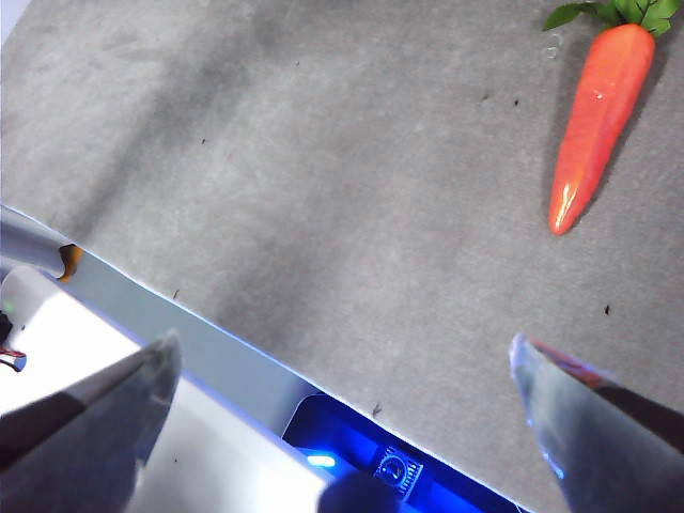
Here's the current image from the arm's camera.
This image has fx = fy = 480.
The estimated depth of the surface at column 407, row 366 from the camera is 13 in.
The estimated depth of the surface at column 317, row 208 from the camera is 16 in.
The estimated depth of the surface at column 136, row 64 from the camera is 22 in.
